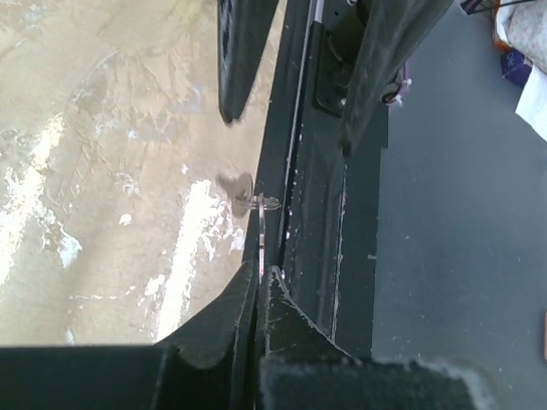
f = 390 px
> The point at (x=31, y=165) vs the point at (x=400, y=295): is the first one nearer the camera? Format: JSON
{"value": true}
> If I'm looking through this camera, how far away is the point at (x=90, y=64) (inches)? Format: JSON
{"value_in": 13.6}
> Tell me: the point at (x=272, y=99) or the point at (x=130, y=108), which is nearer the camera? Format: JSON
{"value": "point at (x=130, y=108)"}
> For this image, determine the depth of the point at (x=502, y=179). In inches, please. Format: JSON
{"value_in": 23.4}
> Report the depth value at the point at (x=355, y=287). In inches, please. Format: JSON
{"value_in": 15.9}
